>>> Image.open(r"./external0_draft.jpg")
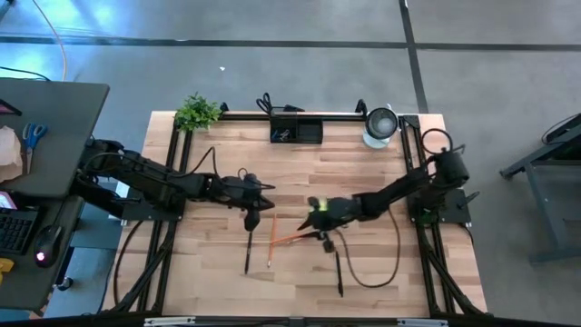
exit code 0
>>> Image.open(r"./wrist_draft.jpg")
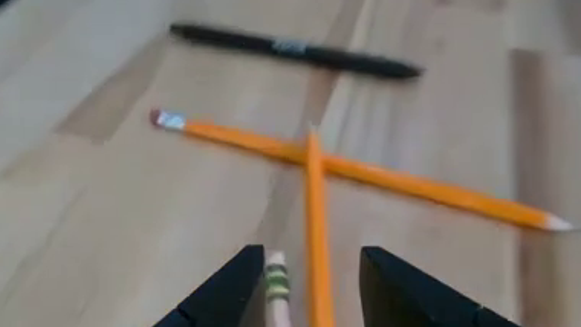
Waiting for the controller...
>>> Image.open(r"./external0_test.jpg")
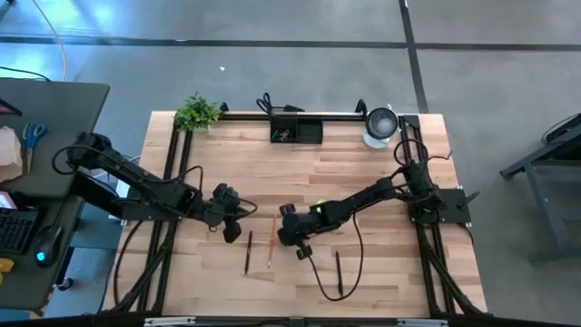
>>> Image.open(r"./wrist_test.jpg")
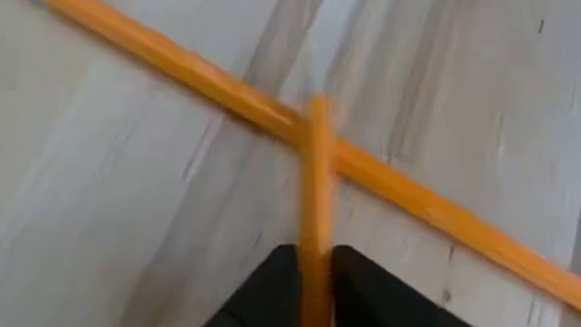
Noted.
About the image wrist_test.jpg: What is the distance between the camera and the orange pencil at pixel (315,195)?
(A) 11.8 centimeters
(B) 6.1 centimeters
A
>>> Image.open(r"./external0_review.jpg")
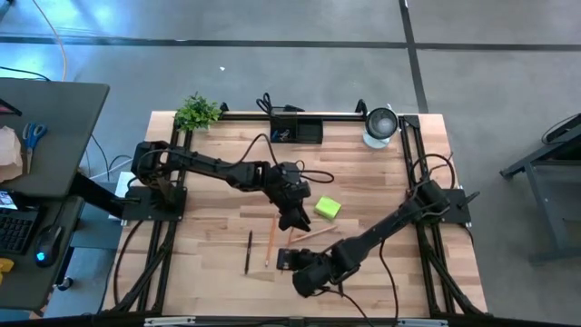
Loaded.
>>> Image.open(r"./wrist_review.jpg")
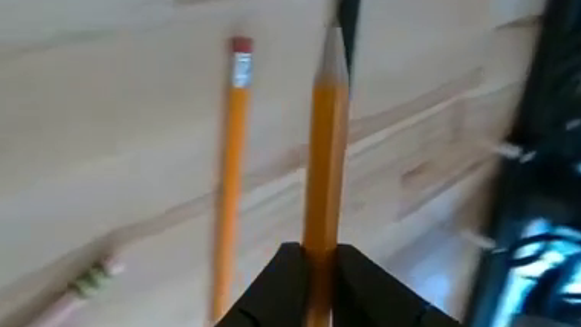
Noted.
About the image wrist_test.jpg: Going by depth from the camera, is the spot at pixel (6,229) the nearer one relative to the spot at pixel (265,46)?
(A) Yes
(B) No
A
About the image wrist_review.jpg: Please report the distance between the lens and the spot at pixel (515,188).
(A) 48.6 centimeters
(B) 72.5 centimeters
A
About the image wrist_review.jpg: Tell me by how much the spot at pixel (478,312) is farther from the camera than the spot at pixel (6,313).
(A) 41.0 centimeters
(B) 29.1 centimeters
A
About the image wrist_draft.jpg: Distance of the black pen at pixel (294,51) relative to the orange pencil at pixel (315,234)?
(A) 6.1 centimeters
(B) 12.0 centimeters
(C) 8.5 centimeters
B
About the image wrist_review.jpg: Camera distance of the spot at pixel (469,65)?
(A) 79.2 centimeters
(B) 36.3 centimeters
B
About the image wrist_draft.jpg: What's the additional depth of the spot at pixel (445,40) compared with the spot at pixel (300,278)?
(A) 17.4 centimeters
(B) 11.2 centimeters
B
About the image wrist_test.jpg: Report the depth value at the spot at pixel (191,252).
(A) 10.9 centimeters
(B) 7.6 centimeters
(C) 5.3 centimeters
A
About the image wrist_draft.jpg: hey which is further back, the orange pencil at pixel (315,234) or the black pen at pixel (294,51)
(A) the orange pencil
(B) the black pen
B
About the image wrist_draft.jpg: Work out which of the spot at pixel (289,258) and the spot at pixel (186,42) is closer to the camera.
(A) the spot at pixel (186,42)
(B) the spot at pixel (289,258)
B
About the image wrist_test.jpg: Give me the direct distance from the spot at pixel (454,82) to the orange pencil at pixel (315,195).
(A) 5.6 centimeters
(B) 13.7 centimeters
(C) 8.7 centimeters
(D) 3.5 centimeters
A
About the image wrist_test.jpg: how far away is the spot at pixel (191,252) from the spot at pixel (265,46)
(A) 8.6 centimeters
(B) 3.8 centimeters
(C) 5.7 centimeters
C
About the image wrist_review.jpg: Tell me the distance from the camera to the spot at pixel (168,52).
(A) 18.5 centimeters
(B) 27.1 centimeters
A
